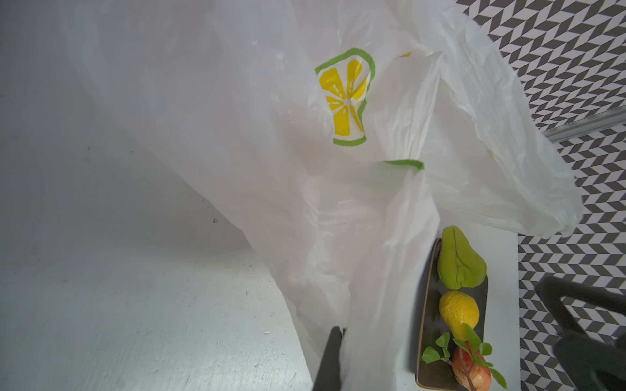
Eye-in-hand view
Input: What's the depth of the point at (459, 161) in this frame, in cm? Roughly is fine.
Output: 21 centimetres
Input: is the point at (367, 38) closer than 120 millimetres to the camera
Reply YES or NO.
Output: NO
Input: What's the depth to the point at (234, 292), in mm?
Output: 194 millimetres
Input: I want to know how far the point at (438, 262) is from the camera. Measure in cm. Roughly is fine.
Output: 35 centimetres
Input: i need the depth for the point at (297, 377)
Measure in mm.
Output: 219 millimetres
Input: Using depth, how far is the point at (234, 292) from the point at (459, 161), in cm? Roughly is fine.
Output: 24 centimetres
